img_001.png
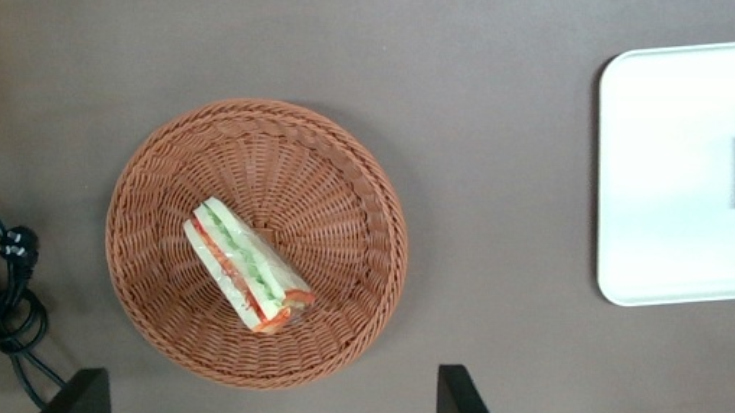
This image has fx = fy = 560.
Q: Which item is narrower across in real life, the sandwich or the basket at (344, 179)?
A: the sandwich
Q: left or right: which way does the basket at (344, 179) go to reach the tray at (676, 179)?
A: right
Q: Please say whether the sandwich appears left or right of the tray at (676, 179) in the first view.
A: left
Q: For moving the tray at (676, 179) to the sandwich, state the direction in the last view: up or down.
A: down
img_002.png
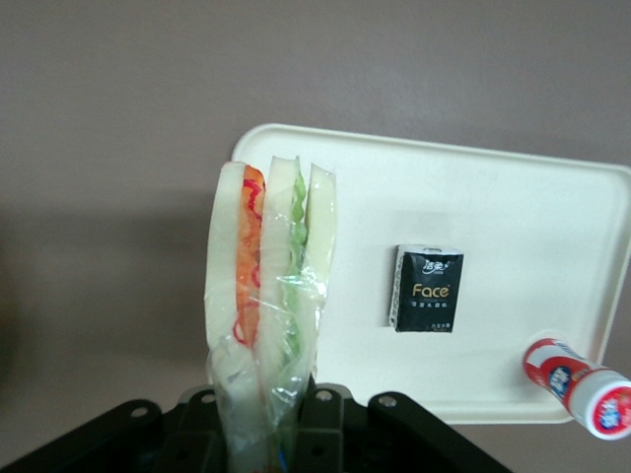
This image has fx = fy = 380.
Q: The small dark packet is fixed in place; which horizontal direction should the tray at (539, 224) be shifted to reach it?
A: left
